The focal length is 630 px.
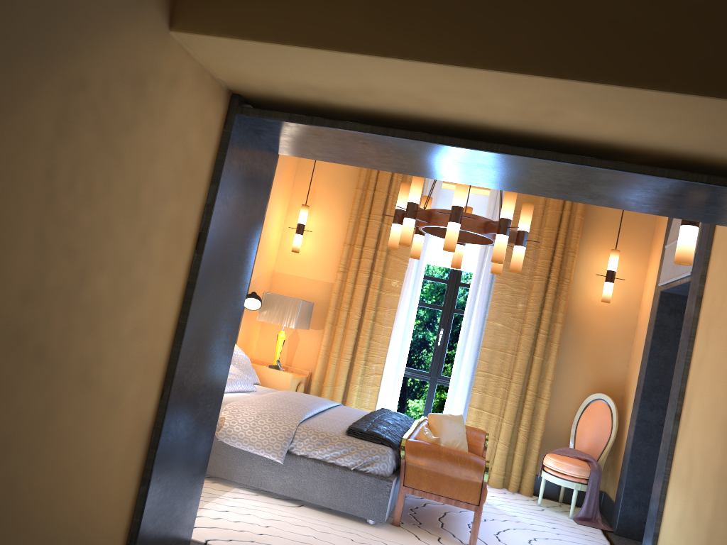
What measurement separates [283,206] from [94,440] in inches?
197

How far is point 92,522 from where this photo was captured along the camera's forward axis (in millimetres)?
2366

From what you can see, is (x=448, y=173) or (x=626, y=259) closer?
(x=448, y=173)

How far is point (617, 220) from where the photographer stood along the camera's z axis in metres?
6.47

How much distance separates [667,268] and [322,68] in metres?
4.24

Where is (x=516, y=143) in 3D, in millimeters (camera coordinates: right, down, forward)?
(638, -593, 2625)

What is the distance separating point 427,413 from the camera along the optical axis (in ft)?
22.7

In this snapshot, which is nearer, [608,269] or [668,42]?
[668,42]

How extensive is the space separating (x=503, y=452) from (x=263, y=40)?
5.09 metres

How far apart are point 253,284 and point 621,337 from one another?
3.82 meters

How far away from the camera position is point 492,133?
8.42 feet

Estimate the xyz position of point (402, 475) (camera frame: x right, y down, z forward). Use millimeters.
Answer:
(274, 1320, 4371)

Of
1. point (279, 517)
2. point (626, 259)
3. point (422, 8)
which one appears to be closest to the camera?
point (422, 8)

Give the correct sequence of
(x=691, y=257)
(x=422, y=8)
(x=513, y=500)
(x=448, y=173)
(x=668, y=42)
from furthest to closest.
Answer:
(x=513, y=500) → (x=691, y=257) → (x=448, y=173) → (x=422, y=8) → (x=668, y=42)

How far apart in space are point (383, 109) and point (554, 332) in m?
4.34

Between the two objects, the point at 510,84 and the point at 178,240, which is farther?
the point at 178,240

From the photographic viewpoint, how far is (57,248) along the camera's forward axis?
6.19 feet

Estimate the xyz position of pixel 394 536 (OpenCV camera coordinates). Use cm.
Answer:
(20, 164, 413)

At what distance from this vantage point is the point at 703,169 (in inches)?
96.6

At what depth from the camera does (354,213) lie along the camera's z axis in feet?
22.4

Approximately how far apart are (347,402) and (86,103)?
5.08 m

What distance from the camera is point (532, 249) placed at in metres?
6.46

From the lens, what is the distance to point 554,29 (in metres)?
1.96
